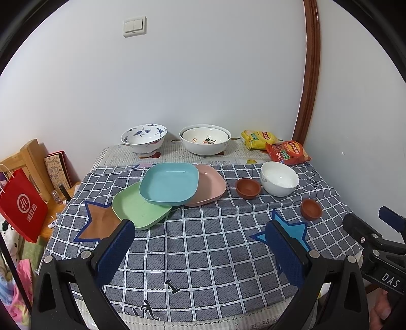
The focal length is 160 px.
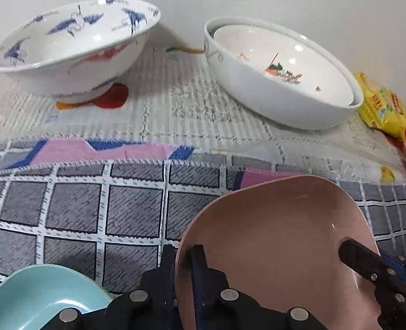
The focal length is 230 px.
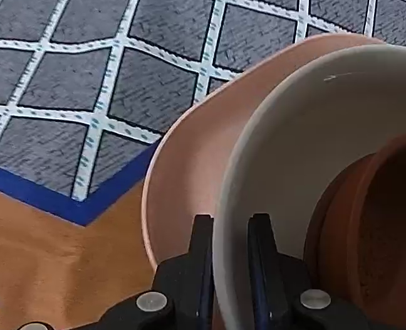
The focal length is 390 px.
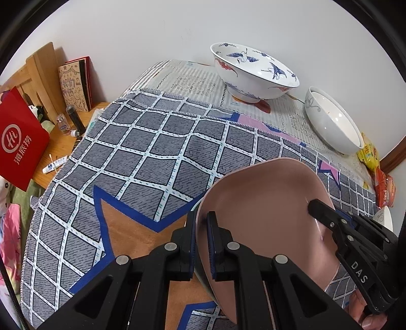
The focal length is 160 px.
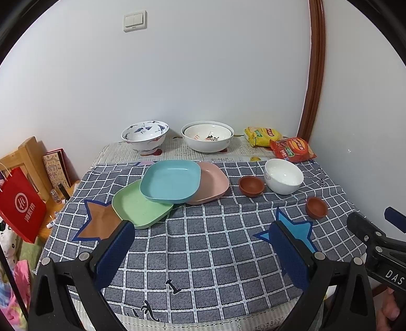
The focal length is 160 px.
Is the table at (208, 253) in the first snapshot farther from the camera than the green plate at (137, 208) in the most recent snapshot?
no
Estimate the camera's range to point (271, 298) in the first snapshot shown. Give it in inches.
8.1
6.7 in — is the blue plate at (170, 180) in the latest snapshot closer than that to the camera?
no
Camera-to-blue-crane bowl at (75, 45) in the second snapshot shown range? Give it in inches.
9.2
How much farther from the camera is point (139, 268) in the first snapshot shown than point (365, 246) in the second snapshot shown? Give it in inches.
5.0
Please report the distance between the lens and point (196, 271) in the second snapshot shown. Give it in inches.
3.6
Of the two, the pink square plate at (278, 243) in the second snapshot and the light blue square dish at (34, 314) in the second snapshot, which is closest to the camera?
light blue square dish
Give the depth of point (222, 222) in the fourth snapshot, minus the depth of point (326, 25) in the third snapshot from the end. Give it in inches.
-2.1
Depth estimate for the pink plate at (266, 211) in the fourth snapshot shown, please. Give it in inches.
5.6
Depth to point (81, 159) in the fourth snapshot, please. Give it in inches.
6.2
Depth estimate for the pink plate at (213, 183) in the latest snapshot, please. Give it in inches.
17.5
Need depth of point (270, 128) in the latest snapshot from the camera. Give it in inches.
29.2
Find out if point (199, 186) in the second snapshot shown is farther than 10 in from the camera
no
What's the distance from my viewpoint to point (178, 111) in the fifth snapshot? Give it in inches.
25.2
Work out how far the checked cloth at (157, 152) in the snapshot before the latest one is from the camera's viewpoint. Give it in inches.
7.0
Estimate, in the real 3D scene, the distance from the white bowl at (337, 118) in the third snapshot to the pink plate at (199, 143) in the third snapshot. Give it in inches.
1.9
